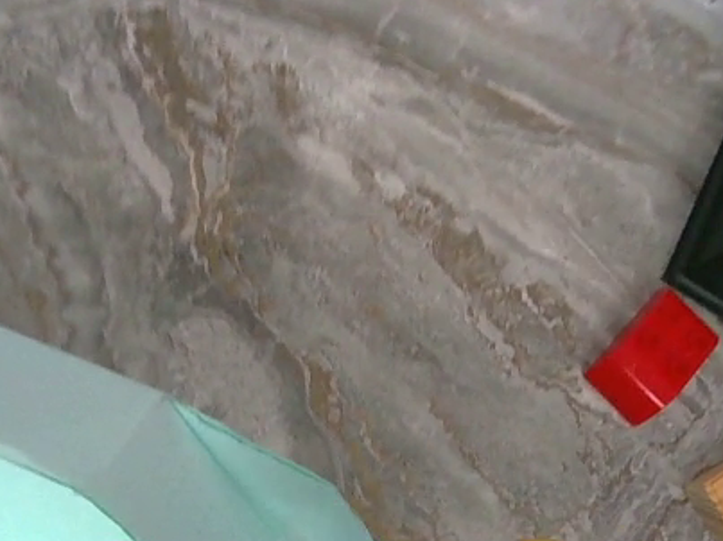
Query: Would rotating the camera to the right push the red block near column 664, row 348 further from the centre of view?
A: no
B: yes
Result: A: no
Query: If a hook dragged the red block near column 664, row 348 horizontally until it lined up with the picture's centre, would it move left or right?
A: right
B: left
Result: B: left
